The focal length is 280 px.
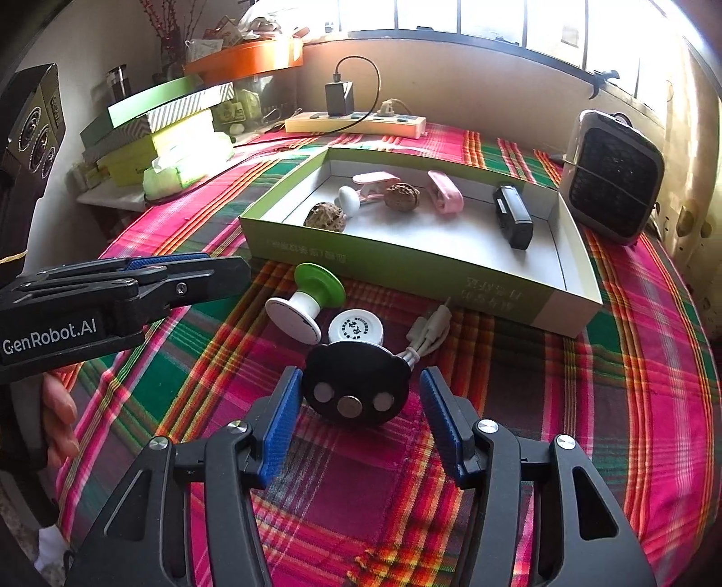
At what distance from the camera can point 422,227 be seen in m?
0.215

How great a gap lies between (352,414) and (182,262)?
9.6 centimetres

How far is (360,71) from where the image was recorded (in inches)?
18.74

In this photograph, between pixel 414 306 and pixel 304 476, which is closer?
pixel 304 476

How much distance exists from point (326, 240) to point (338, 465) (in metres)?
0.121

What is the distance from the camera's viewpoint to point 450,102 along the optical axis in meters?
0.463

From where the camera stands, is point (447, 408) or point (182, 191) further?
point (182, 191)

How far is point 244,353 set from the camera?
0.487 feet

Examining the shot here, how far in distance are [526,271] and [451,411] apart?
150 mm

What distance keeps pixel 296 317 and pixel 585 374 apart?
17.4 centimetres

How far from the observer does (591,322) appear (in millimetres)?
149

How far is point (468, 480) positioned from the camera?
0.061 metres

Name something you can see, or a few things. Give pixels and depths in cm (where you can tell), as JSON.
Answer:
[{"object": "white cable", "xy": [428, 331]}, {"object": "white round cap", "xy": [356, 329], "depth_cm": 13.5}, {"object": "white knob", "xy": [349, 199], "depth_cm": 20.9}, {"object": "green-topped white spool", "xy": [307, 298], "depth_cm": 14.1}, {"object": "green tray", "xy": [405, 266], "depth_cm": 15.4}, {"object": "black bear-shaped disc", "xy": [354, 388], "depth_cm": 11.2}]

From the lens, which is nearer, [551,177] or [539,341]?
[539,341]

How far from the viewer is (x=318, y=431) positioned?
12.0 cm

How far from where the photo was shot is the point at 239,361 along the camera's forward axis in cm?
14.5

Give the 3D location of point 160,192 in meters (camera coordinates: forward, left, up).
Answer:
(0.297, 0.281, 0.156)

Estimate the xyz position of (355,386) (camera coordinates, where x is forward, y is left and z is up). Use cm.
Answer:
(11.2, 0.2, -3.5)
